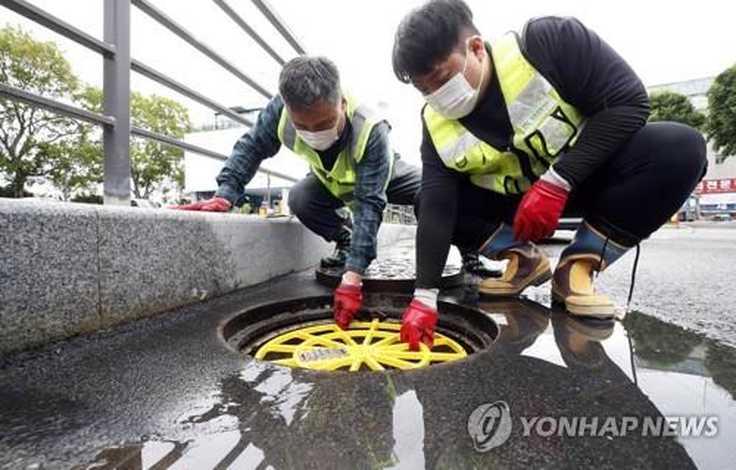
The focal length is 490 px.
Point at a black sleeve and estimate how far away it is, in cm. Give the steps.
Pixel: (434, 214)
Edge pixels: (423, 120), (432, 288)
Size in the image = sqrt((432 - 423)^2 + (288 - 120)^2) = 168 px
Real size ≈ 44.7 cm
Distance from the camera = focal length * real size / size in the image = 490 * 44.7 / 168 = 130.4 cm
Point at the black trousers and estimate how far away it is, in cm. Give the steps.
Pixel: (607, 190)
Edge pixels: (415, 211), (704, 164)
Size in the image = sqrt((704 - 415)^2 + (211 - 164)^2) = 293 px
Real size ≈ 73.6 cm
Distance from the camera = focal length * real size / size in the image = 490 * 73.6 / 293 = 123.1 cm
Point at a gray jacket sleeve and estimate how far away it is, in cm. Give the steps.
Pixel: (370, 198)
Edge pixels: (358, 271), (383, 121)
Size in the image = sqrt((383 - 358)^2 + (271 - 121)^2) = 152 px
Real size ≈ 47.4 cm
Distance from the camera = focal length * real size / size in the image = 490 * 47.4 / 152 = 152.8 cm
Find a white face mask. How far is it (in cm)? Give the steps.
Pixel: (455, 95)
Edge pixels: (439, 112), (485, 68)
Size in the image = sqrt((485 - 439)^2 + (112 - 68)^2) = 64 px
Real size ≈ 15.2 cm
Distance from the camera = focal length * real size / size in the image = 490 * 15.2 / 64 = 116.4 cm
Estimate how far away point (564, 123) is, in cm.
118.3
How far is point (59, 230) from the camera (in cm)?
99.0
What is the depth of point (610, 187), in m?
1.269
